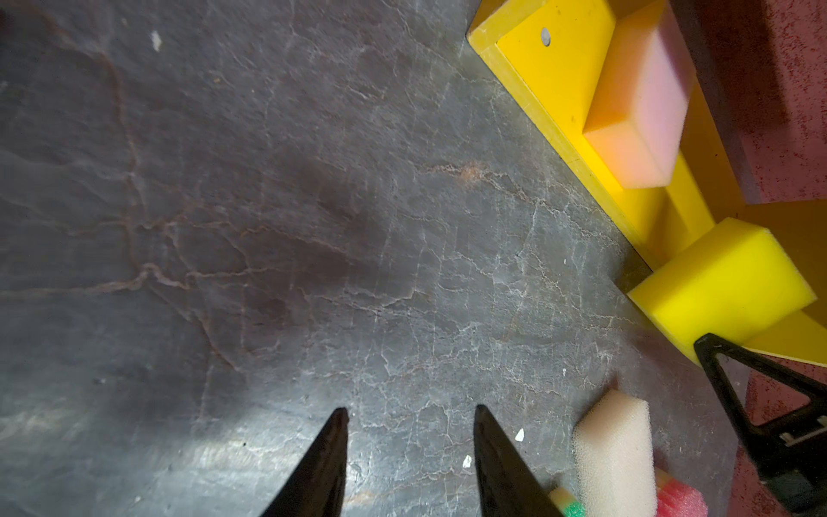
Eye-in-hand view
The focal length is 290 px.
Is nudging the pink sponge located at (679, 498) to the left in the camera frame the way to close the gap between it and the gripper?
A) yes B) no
A
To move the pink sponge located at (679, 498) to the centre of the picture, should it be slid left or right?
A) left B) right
A
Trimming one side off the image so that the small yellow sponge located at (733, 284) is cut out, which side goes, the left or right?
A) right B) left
A
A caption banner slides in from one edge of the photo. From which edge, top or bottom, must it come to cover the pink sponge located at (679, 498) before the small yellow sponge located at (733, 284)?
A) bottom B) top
A
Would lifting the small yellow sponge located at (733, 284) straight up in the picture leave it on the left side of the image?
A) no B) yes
A
